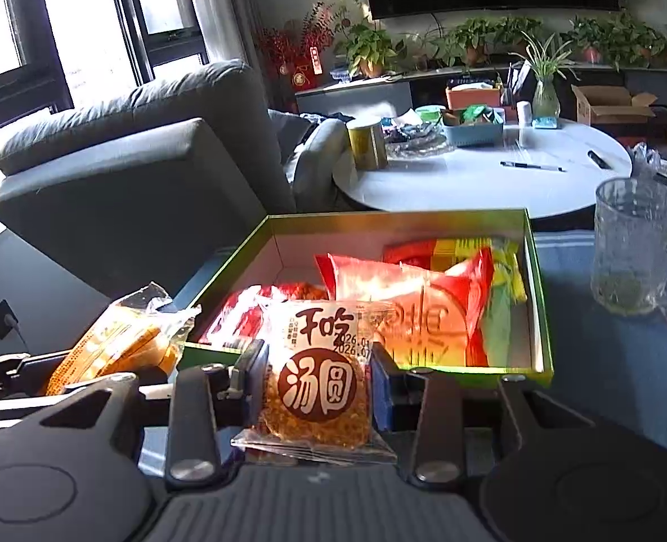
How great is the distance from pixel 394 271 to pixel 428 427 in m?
0.190

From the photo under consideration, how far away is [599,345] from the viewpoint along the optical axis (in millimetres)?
269

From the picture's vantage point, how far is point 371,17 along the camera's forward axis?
1.985 metres

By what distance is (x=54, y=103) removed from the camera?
1.072 metres

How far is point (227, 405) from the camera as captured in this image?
0.092 metres

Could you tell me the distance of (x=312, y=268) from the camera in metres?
0.438

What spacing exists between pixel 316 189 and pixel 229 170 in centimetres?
29.8

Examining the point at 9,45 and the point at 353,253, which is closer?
the point at 353,253

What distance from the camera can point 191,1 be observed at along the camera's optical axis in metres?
1.789

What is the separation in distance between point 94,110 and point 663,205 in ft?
2.441

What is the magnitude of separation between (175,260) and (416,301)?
1.879 feet

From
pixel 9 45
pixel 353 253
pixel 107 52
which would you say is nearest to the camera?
pixel 353 253

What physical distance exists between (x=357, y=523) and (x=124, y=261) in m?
0.788

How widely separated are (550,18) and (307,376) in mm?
2490

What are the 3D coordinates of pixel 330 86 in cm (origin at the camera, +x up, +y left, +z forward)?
(98.2, 0.9, 208.3)

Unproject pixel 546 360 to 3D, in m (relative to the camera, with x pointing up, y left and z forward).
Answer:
(-0.048, -0.113, 0.198)

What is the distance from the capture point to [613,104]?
67.43 inches

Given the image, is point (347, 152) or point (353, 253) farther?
point (347, 152)

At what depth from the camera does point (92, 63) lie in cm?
129.0

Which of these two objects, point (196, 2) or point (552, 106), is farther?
point (196, 2)

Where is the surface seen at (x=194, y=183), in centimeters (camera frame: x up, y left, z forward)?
(11.4, 18.1, 51.8)

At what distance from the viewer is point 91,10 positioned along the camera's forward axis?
4.027 ft

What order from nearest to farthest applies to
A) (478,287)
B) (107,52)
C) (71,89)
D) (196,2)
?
(478,287), (71,89), (107,52), (196,2)
